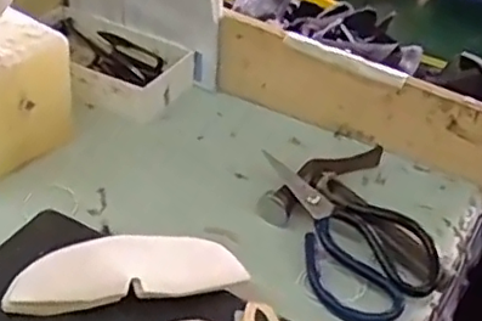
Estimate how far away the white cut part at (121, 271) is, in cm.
52.2
